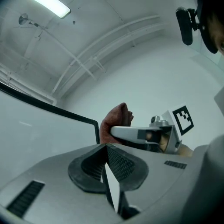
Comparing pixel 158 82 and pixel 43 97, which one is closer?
pixel 158 82

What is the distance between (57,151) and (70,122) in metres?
0.073

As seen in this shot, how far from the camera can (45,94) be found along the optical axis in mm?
1060

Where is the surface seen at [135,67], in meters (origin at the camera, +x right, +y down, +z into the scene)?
(0.430, -0.798, 1.050)

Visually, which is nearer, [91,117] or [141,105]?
[141,105]

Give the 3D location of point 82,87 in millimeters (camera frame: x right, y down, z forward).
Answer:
(-809, -704, 1688)

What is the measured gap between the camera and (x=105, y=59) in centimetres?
158.9

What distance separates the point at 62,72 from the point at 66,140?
231.5 cm

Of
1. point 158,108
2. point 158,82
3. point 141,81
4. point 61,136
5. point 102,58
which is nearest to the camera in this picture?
point 61,136

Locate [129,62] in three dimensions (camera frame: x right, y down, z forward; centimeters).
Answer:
(38.1, -103.1, 118.5)

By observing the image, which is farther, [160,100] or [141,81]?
[141,81]

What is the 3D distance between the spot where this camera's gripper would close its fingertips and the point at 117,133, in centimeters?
3.7

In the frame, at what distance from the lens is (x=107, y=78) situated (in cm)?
128.2

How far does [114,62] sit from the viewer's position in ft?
4.741

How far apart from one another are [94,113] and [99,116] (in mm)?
145

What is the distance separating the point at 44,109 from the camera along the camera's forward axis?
100 millimetres

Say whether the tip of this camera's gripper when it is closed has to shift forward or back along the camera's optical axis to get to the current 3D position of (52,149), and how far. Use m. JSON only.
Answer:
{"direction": "back", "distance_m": 0.025}

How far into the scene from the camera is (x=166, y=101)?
0.640 metres

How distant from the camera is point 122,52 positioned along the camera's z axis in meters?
1.486

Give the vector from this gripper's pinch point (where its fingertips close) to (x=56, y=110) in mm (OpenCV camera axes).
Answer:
(-124, -56, 15)

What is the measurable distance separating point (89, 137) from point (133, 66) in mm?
1368

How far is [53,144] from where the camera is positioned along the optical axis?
9.3 centimetres

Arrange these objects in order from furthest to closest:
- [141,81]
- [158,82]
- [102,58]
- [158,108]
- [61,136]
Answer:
[102,58] → [141,81] → [158,82] → [158,108] → [61,136]

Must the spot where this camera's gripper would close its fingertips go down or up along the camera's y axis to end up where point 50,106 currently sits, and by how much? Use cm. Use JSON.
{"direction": "up", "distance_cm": 6.4}

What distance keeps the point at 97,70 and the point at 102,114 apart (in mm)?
1403

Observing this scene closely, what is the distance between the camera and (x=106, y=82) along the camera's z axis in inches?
48.97

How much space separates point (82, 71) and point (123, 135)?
1900mm
